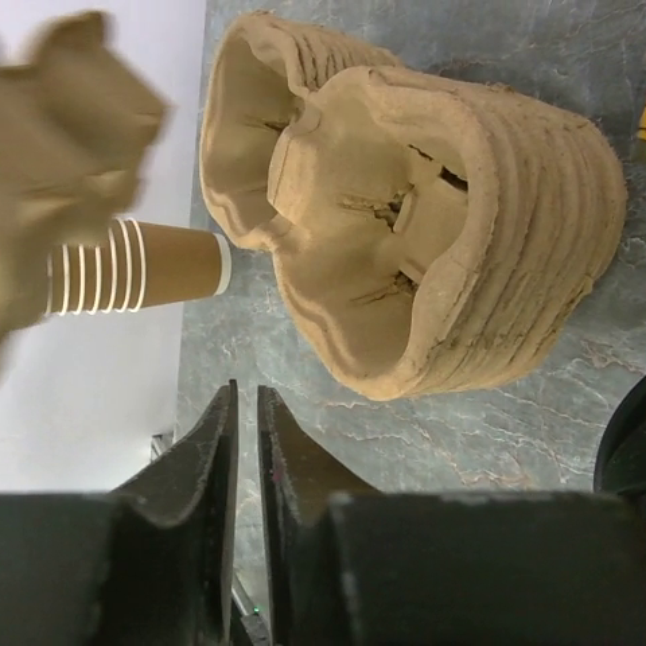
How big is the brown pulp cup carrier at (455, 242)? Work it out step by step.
True size ~ 12.9 cm
Opposite edges: (309, 94), (553, 341)
Apparent size = sqrt((553 - 309)**2 + (341 - 94)**2) = 347 px
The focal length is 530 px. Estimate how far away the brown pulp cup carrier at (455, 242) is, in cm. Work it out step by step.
Distance from the camera = focal length * true size / apparent size = 530 * 12.9 / 347 = 19.7 cm
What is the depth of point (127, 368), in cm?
73.9
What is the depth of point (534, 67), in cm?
22.8
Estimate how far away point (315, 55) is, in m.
0.222
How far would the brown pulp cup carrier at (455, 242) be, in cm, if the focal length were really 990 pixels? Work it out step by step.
Distance from the camera = focal length * true size / apparent size = 990 * 12.9 / 347 = 36.8 cm
